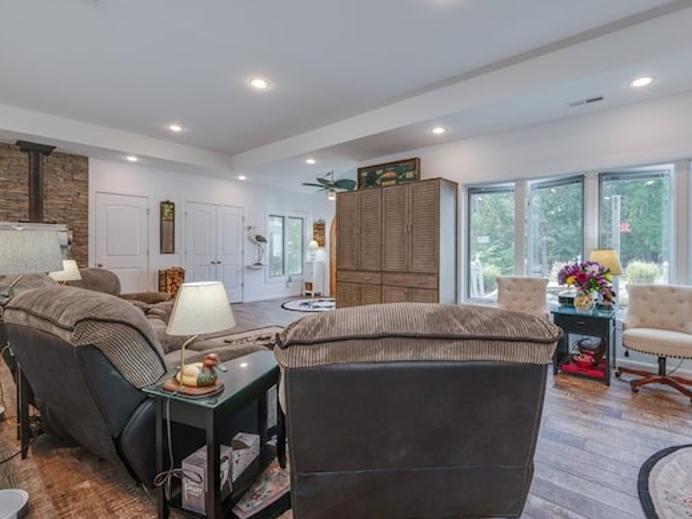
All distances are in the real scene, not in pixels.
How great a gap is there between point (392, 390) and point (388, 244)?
3553 mm

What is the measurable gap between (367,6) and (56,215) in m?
5.62

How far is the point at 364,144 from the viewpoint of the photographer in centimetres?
481

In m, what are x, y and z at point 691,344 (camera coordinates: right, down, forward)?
(2.80, 0.69, 2.64)

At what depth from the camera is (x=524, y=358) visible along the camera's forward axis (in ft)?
3.89

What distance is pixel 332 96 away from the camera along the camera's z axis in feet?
13.1

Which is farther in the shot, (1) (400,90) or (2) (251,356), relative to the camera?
(1) (400,90)

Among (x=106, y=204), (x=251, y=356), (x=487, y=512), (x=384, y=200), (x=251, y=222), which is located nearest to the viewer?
(x=487, y=512)

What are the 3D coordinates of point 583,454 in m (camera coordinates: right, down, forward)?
(1.47, 1.20, 2.09)

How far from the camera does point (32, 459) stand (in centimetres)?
227

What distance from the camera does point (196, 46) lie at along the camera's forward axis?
10.2ft

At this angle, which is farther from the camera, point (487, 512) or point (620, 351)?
point (620, 351)

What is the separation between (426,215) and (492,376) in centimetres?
331

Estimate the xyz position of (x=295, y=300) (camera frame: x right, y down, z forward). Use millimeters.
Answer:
(-1134, 954, 8436)

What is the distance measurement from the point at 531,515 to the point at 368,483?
91 centimetres

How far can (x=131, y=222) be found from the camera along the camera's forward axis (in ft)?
21.1

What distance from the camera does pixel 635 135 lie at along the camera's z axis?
3308 millimetres

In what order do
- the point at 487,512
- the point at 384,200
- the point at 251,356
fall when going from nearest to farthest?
the point at 487,512 < the point at 251,356 < the point at 384,200

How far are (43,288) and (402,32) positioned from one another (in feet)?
9.45

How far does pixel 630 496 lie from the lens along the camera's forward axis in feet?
5.60

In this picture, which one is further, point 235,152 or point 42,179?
point 235,152

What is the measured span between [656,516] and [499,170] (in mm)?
3596

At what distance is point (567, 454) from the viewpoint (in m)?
2.10
